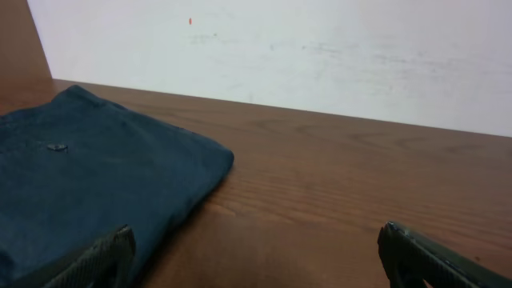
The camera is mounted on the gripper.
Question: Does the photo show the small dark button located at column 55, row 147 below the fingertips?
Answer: No.

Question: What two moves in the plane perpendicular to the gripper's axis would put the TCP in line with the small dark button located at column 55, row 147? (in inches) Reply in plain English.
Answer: Move 7.9in to the left and 1.7in down.

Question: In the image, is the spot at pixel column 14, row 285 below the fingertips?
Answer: Yes.

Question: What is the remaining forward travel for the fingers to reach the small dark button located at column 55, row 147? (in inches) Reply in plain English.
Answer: Estimated 6.2in.

